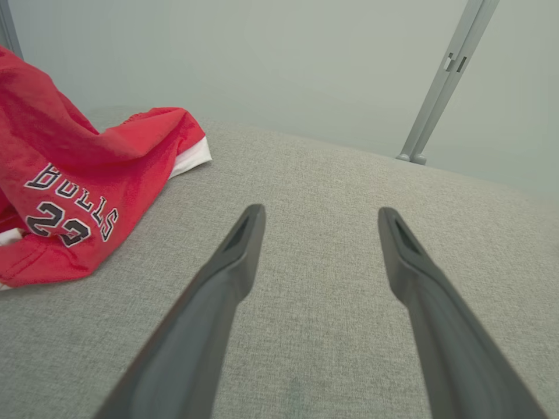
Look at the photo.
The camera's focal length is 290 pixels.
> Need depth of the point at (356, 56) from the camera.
590 mm
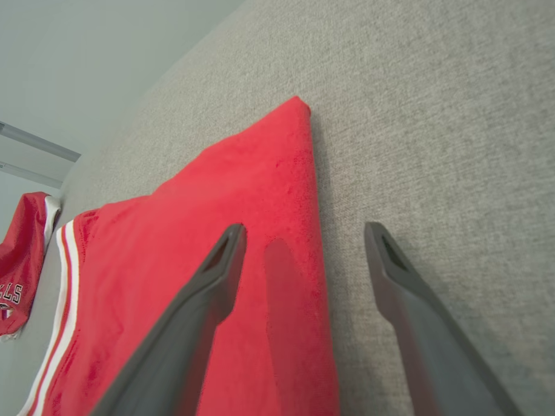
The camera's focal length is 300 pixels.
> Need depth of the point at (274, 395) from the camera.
110 mm
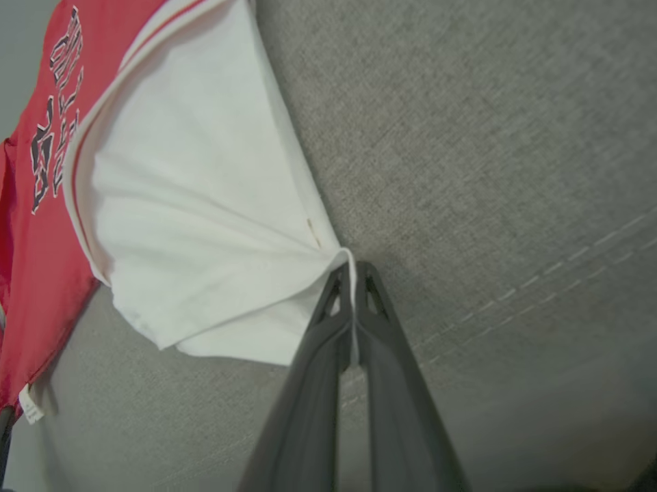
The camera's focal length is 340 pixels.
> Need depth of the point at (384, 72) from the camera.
87 mm
